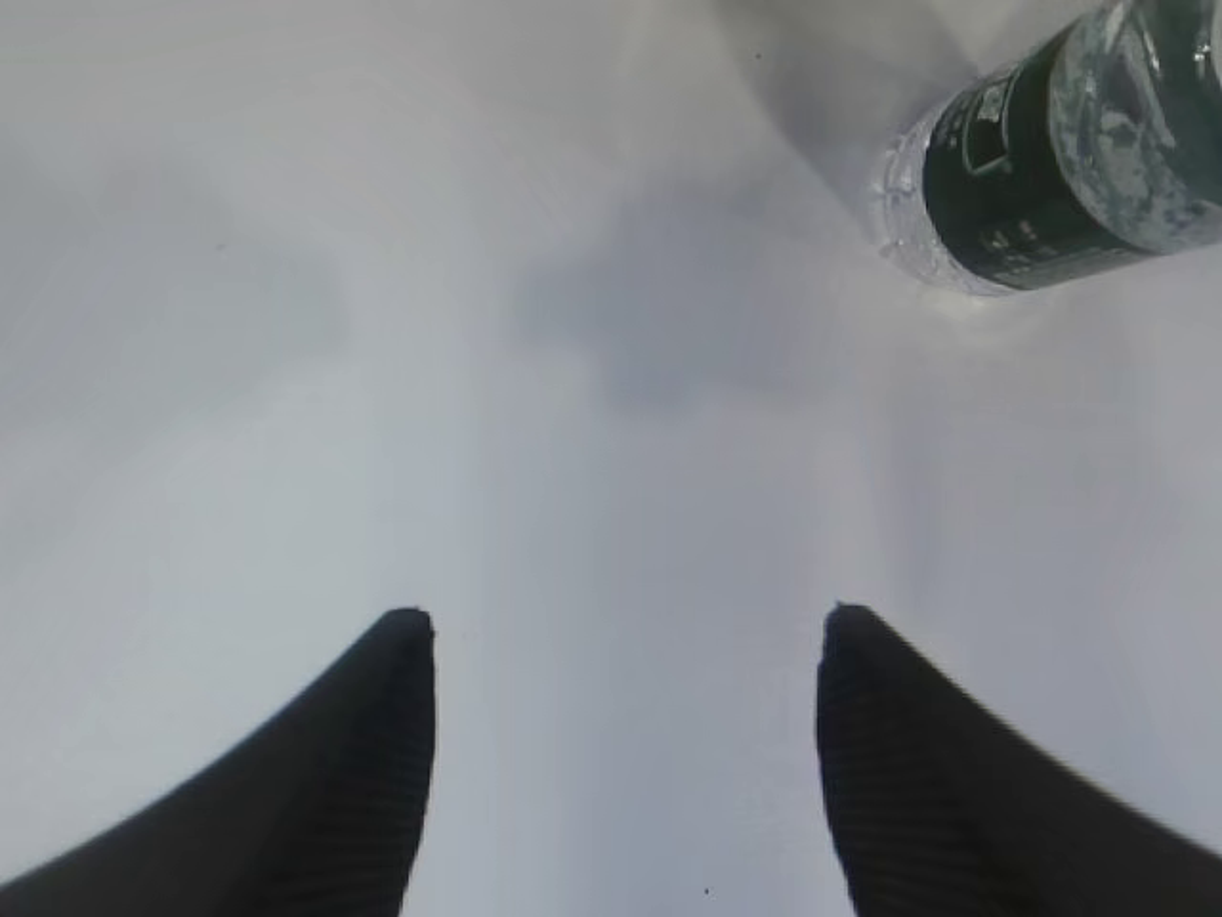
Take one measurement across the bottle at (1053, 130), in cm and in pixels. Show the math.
True size ≈ 5.1 cm
Opposite edges: (1033, 52), (1091, 274)
Size in the image = √((1091 − 1033)² + (274 − 52)²) = 229 px
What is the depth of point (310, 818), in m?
0.074
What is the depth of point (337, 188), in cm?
24.0
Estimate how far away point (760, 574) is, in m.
0.263
